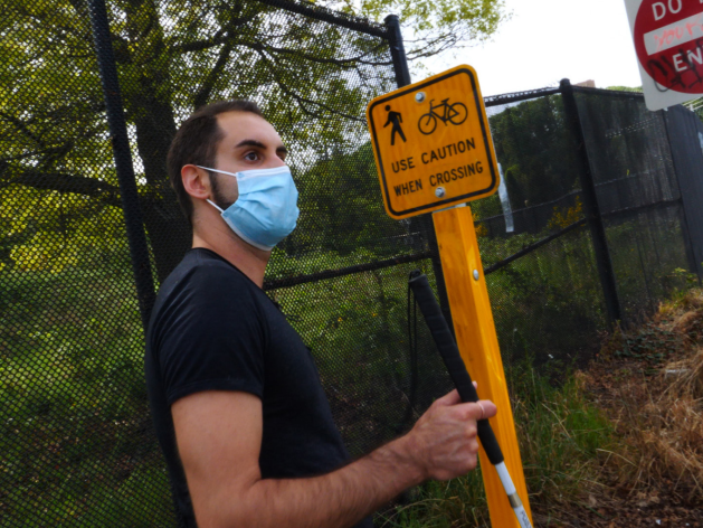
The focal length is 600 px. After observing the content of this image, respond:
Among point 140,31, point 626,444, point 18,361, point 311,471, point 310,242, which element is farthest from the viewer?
point 626,444

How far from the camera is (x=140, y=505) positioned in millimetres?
2103

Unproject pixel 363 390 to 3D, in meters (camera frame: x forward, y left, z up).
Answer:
(3.18, -0.07, -0.67)

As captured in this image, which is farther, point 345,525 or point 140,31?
point 140,31

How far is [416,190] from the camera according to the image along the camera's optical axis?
7.38ft

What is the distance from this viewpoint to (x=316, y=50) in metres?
3.37

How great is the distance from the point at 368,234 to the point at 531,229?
254cm

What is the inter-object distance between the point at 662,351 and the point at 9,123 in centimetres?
602

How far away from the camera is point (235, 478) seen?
3.91ft

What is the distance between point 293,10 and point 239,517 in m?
2.74

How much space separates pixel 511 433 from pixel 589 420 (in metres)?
2.02

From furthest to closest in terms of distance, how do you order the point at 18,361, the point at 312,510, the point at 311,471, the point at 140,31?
the point at 140,31
the point at 18,361
the point at 311,471
the point at 312,510

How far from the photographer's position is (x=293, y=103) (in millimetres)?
3109

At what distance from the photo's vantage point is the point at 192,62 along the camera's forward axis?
267 centimetres

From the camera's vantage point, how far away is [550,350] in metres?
5.29

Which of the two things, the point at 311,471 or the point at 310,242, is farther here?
the point at 310,242

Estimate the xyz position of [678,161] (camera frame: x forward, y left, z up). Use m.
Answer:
(9.58, -5.28, 1.65)

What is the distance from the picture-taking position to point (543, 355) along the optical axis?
5178 millimetres

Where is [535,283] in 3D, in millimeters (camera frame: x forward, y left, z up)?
(5327, -1642, -174)

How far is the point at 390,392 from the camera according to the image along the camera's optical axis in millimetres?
3376

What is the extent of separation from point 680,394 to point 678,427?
0.92m

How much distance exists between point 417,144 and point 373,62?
5.97ft

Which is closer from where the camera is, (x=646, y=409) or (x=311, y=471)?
(x=311, y=471)
